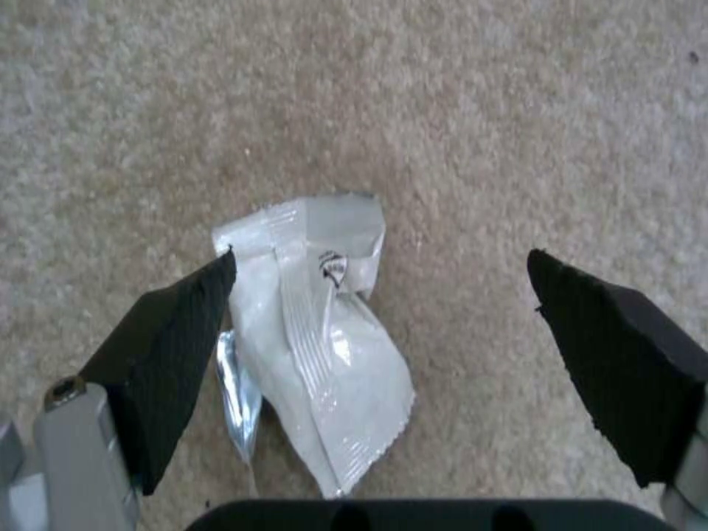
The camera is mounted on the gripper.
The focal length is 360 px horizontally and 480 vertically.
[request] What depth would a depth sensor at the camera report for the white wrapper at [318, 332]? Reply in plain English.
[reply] Approximately 12.4 centimeters.
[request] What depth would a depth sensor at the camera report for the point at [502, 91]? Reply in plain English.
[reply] Approximately 18.7 centimeters.
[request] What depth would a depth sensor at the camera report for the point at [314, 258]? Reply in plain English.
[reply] Approximately 13.2 centimeters.
